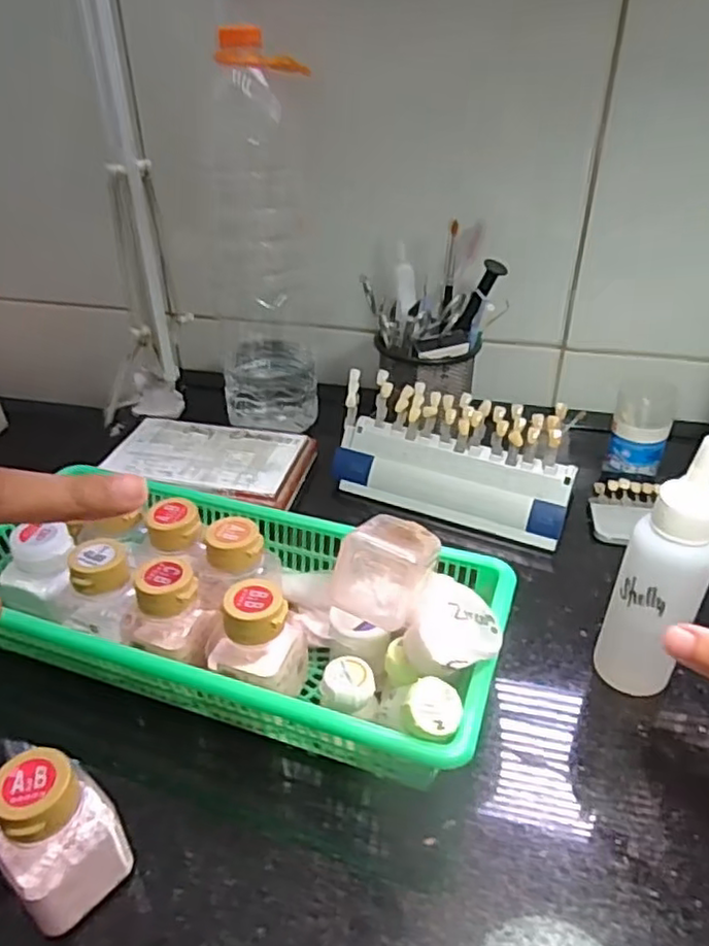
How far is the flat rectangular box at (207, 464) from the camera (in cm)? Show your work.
Edge pixels: (125, 439), (305, 475)
Actual size ~ 14.5 cm
Size in the image = sqrt((305 - 125)**2 + (475 - 439)**2) = 184 px
Focal length ~ 680 px
Depth = focal length * actual size / size in the image = 680 * 14.5 / 184 = 53.6 cm
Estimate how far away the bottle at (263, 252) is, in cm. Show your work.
Edge pixels: (256, 27), (268, 430)
Actual size ~ 33.8 cm
Size in the image = sqrt((268 - 256)**2 + (430 - 27)**2) = 403 px
Depth = focal length * actual size / size in the image = 680 * 33.8 / 403 = 57.0 cm
